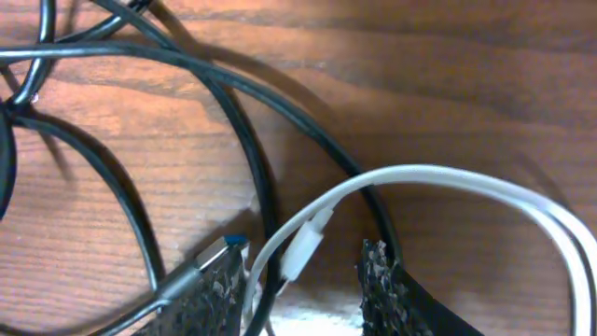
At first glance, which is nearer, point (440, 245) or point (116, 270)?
point (440, 245)

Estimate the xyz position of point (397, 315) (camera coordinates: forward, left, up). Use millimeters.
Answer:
(70, -24, -35)

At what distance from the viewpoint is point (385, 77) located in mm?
94

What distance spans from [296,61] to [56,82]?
9.5cm

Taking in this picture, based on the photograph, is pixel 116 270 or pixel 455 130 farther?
pixel 116 270

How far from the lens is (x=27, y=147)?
121 millimetres

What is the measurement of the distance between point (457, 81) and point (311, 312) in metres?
0.087

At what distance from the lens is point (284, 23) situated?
99 mm

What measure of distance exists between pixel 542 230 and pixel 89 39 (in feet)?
0.540

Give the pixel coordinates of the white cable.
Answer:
(449,177)

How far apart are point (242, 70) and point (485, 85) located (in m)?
0.075

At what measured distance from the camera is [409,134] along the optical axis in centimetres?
9.3

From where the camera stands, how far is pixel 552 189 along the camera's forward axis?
87 mm

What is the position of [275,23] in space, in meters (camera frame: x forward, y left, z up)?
(0.099, 0.007, 0.047)

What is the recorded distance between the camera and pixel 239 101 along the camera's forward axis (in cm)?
10.3

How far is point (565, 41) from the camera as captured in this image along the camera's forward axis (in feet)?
0.276

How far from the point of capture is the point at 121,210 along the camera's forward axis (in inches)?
4.48
